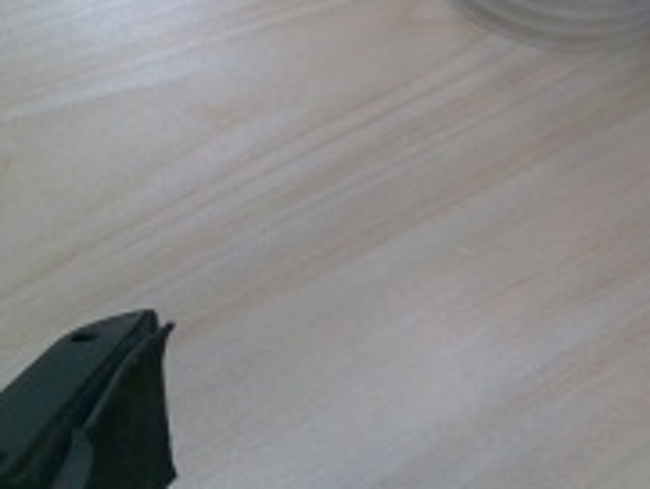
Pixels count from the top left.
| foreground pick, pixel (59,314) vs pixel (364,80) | pixel (59,314) |
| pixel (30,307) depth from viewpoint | 0.159 meters |
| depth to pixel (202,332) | 0.158 meters |
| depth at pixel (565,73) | 0.215 meters |
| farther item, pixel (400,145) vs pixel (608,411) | pixel (400,145) |
